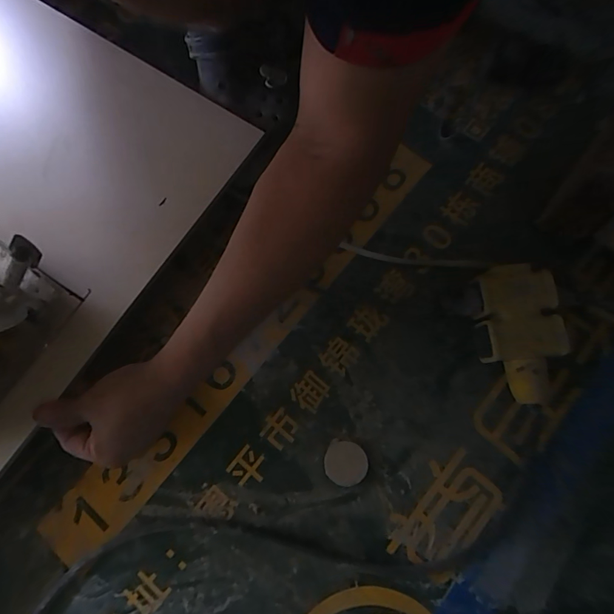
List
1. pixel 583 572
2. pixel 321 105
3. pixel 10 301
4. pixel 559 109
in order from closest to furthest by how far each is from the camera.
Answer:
1. pixel 321 105
2. pixel 10 301
3. pixel 583 572
4. pixel 559 109

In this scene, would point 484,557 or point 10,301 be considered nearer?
point 10,301

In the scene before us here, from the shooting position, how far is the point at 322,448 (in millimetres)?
370

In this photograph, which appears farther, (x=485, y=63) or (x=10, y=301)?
(x=485, y=63)

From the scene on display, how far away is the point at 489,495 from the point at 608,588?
0.123 meters

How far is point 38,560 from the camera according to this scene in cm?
35.3

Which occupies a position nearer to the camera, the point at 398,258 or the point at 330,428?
the point at 330,428

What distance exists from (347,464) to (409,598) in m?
0.127

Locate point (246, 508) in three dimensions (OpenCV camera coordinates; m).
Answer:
(-0.058, 0.192, 0.358)

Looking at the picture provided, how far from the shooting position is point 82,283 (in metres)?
0.356

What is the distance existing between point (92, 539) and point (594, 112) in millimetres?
688

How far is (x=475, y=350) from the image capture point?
37.6 cm

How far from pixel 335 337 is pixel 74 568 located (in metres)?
0.327

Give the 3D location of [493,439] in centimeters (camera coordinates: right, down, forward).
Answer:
(18.3, 13.0, 36.8)

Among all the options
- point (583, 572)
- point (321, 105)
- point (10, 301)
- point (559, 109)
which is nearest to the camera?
point (321, 105)

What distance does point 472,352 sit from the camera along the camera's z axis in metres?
0.378

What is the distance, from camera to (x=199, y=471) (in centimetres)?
36.8

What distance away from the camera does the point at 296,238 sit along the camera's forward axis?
0.287 meters

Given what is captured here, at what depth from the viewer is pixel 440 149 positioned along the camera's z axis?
43.6 cm

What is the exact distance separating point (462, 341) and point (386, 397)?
0.096 metres

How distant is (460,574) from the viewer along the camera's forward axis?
0.342 m

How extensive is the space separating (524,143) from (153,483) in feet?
1.796

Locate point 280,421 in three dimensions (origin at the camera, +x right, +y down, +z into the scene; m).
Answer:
(-0.027, 0.115, 0.376)
